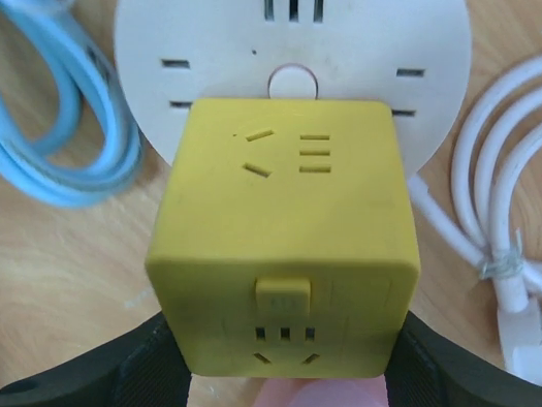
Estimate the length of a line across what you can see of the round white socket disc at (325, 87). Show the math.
Real size ≈ 9.9 cm
Edge pixels: (122, 87), (467, 87)
Size in the image = 467 − 122 = 345 px
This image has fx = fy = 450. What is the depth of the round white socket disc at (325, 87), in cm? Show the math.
Distance = focal length × real size / size in the image = 450 × 9.9 / 345 = 12.9 cm
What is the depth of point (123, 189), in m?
0.178
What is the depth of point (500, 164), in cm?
18.8
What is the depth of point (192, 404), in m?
0.202
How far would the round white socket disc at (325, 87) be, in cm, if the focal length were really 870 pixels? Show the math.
Distance = focal length × real size / size in the image = 870 × 9.9 / 345 = 25.0 cm
